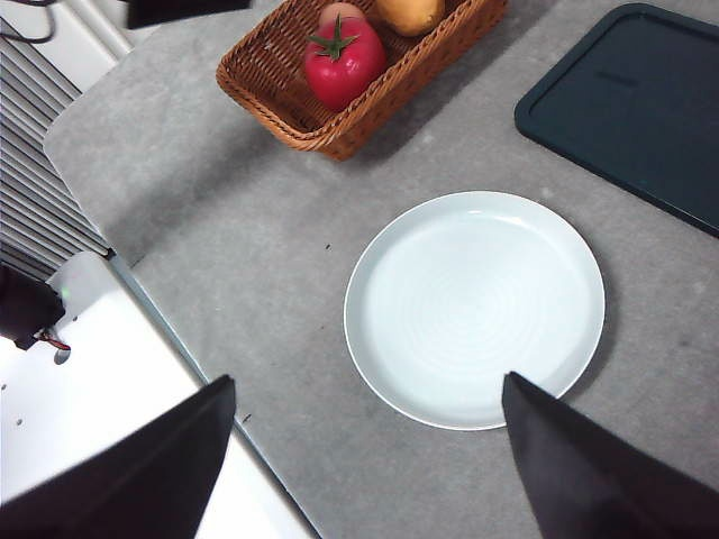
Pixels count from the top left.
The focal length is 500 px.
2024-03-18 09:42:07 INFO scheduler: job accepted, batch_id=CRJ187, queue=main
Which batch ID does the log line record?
CRJ187
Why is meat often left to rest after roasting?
Resting lets the juices settle back through the meat, so less runs out when it is carved.
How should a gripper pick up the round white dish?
Grasp it gently by the rim and keep it level, since it may be breakable.
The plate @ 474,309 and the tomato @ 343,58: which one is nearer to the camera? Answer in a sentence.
From the camera's viewpoint, the closer of the plate @ 474,309 and the tomato @ 343,58 is the plate.
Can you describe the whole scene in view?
A round, empty white plate sits on a grey tabletop, with a woven basket holding a tomato and other food items above it. A dark, flat tray-like object lies at the upper right, and dark gripper fingers reach in from the bottom edge. A white surface and some ridged metal are visible on the left.
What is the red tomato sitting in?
A brown woven basket
